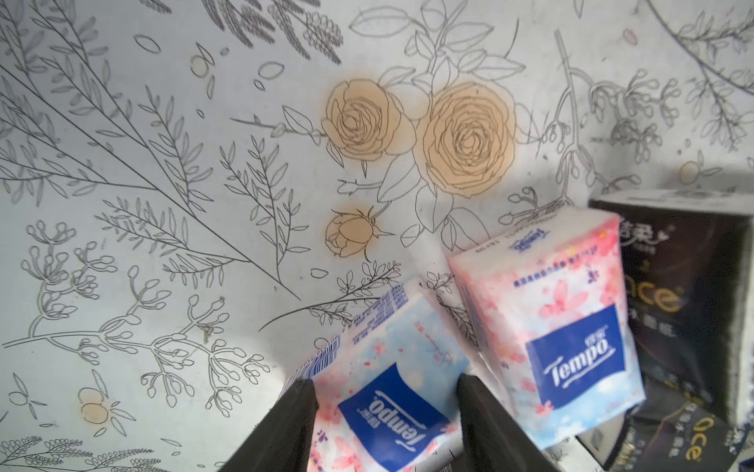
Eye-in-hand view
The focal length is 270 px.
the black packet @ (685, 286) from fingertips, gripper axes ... 9.0 cm right, 4.0 cm up, 0.2 cm forward
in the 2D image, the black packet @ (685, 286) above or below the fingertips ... above
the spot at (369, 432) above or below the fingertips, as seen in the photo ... below
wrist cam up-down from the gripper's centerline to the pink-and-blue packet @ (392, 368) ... 1.3 cm up
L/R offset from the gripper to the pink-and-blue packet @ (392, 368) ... 0.3 cm right
